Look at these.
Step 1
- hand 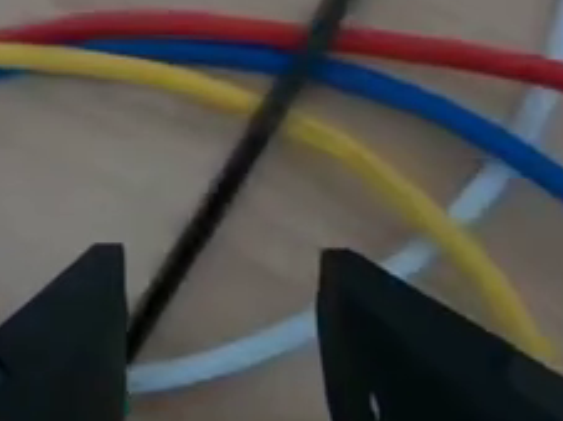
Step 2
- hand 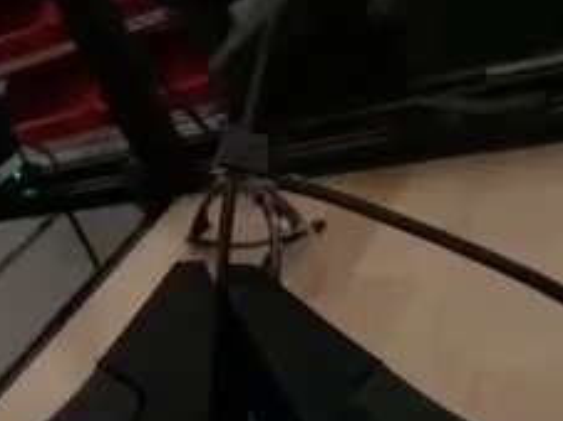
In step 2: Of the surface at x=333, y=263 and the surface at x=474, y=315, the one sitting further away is the surface at x=333, y=263.
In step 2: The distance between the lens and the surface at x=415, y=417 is 0.067 metres.
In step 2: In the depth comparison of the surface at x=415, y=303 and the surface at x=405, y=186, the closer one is the surface at x=415, y=303.
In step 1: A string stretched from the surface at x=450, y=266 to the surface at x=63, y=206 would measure 0.073 metres.
